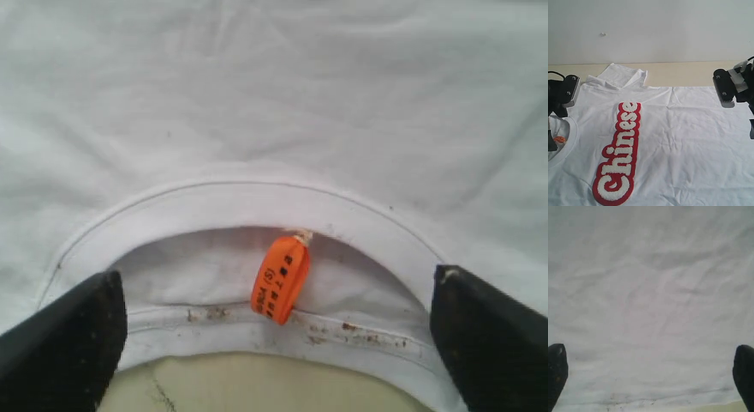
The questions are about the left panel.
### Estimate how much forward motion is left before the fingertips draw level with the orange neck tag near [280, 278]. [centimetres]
3.1 centimetres.

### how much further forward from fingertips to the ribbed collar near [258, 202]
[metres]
Approximately 0.052 metres.

